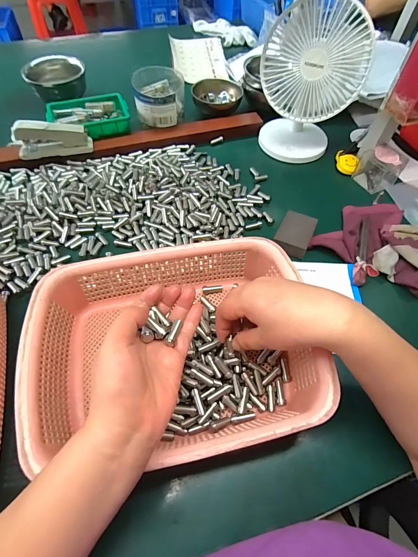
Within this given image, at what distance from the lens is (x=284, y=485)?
0.972 feet

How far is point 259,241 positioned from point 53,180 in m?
0.372

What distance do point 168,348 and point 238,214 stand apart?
295 millimetres

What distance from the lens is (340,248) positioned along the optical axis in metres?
0.455

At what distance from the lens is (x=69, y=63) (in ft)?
2.054

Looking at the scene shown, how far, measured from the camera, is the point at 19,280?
1.373ft

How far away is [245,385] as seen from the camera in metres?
0.335

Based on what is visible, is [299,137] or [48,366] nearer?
[48,366]

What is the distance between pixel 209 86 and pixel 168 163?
237mm

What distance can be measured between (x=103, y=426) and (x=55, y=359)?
0.511 ft

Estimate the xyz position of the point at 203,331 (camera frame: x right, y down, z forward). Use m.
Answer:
(-0.006, 0.063, 0.354)

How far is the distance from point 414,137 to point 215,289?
0.519m

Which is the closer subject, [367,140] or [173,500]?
[173,500]

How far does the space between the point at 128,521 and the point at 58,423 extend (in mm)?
113

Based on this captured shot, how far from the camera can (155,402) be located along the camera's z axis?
223mm

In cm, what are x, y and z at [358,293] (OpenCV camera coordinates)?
(21.1, 2.1, 42.6)

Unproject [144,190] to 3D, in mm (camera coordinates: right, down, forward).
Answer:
(-108, -147, 507)

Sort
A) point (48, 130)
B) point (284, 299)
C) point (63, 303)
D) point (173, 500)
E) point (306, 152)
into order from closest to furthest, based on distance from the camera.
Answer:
point (284, 299), point (173, 500), point (63, 303), point (48, 130), point (306, 152)

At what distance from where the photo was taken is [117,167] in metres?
0.538

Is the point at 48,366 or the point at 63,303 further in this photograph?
the point at 63,303

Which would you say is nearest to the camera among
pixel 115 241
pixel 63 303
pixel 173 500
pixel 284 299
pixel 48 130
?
pixel 284 299

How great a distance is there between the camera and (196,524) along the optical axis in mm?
282

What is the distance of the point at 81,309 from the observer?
376 mm
